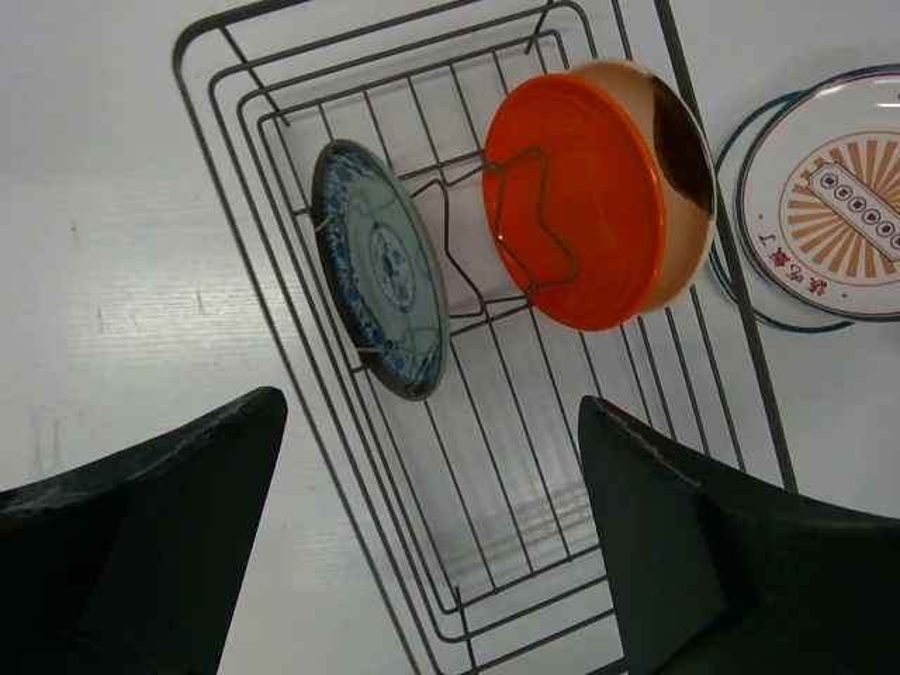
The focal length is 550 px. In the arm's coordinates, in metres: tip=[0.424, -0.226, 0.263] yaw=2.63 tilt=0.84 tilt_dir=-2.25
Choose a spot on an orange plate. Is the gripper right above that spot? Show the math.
Orange plate: pixel (601, 207)
Where the gripper would land: (386, 353)
Offset right in the image ≈ 0.111 m
Offset up in the image ≈ 0.081 m
Image right, in the arm's axes = (cos(yaw), sin(yaw)) = (cos(2.63), sin(2.63)) = (-0.872, 0.490)
Image up, in the arm's axes = (-sin(yaw), cos(yaw)) = (-0.490, -0.872)
Move = offset right × image right + offset up × image up = 0.111 × (-0.872, 0.490) + 0.081 × (-0.490, -0.872) = (-0.136, -0.016) m
Goal = tip + move = (0.424, -0.226) + (-0.136, -0.016) = (0.288, -0.242) m
Length of the move = √((-0.136)² + (-0.016)²) = 0.137 m
Lined up (within 0.02 m)? 0.137 ≥ 0.02, so no
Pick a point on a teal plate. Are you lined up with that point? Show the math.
Teal plate: pixel (411, 310)
Where the gripper would land: (386, 353)
Offset right in the image ≈ 0.010 m
Offset up in the image ≈ 0.025 m
Image right, in the arm's axes = (cos(yaw), sin(yaw)) = (cos(2.63), sin(2.63)) = (-0.872, 0.490)
Image up, in the arm's axes = (-sin(yaw), cos(yaw)) = (-0.490, -0.872)
Move = offset right × image right + offset up × image up = 0.010 × (-0.872, 0.490) + 0.025 × (-0.490, -0.872) = (-0.021, -0.017) m
Goal = tip + move = (0.424, -0.226) + (-0.021, -0.017) = (0.403, -0.243) m
Length of the move = √((-0.021)² + (-0.017)²) = 0.027 m
Lined up (within 0.02 m)? 0.027 ≥ 0.02, so no
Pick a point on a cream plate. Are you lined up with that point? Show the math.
Cream plate: pixel (817, 203)
Where the gripper would land: (386, 353)
Offset right in the image ≈ 0.329 m
Offset up in the image ≈ 0.109 m
Image right, in the arm's axes = (cos(yaw), sin(yaw)) = (cos(2.63), sin(2.63)) = (-0.872, 0.490)
Image up, in the arm's axes = (-sin(yaw), cos(yaw)) = (-0.490, -0.872)
Move = offset right × image right + offset up × image up = 0.329 × (-0.872, 0.490) + 0.109 × (-0.490, -0.872) = (-0.340, 0.066) m
Goal = tip + move = (0.424, -0.226) + (-0.340, 0.066) = (0.084, -0.160) m
Length of the move = √((-0.340)² + 0.066²) = 0.346 m
Lined up (within 0.02 m)? 0.346 ≥ 0.02, so no
